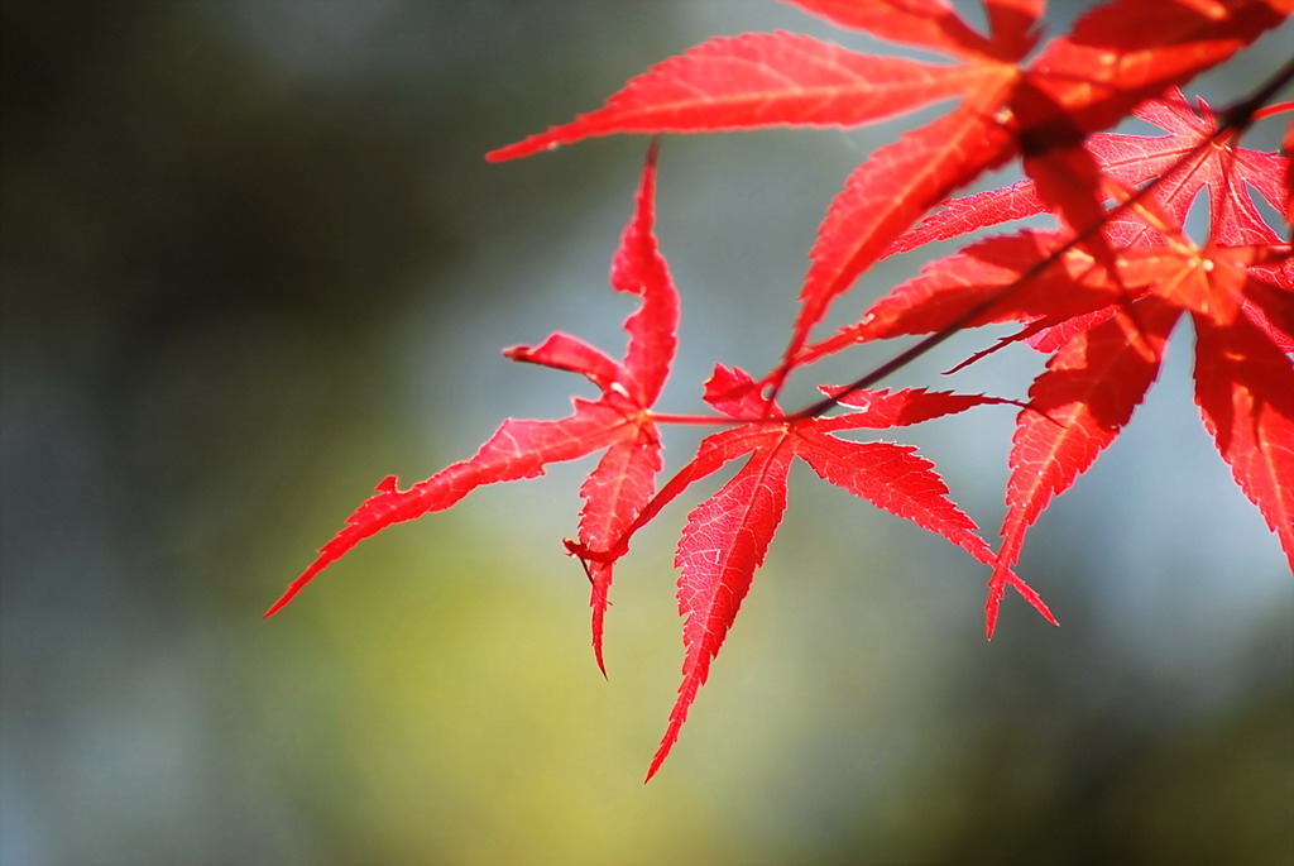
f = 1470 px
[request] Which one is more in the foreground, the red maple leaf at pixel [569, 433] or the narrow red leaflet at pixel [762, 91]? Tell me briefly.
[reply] The narrow red leaflet, by the look of it.
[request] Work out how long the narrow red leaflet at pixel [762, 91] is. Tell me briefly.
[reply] Around 1.5 inches long.
